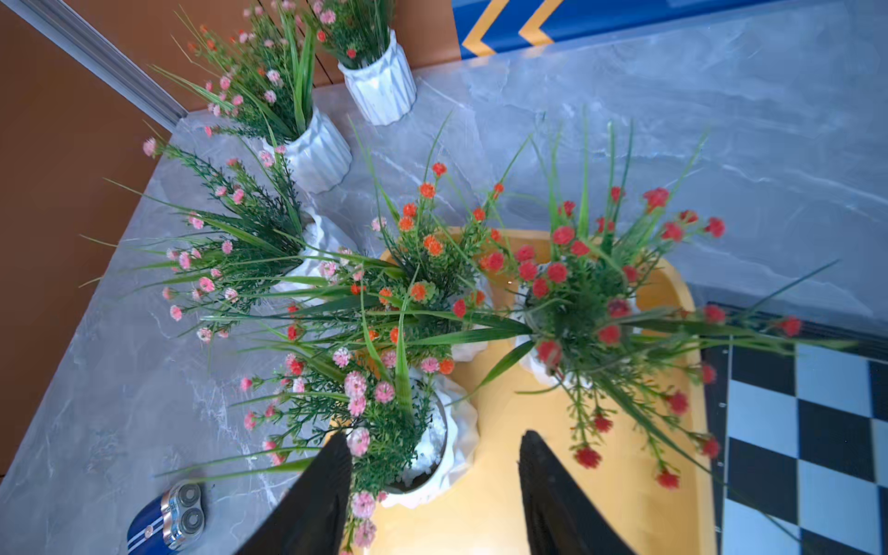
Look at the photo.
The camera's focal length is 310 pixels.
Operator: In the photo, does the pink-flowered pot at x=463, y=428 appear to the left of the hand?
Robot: No
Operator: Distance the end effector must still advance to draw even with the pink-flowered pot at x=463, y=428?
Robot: About 98 mm
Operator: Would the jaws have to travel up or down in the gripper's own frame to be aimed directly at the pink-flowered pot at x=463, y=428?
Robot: Down
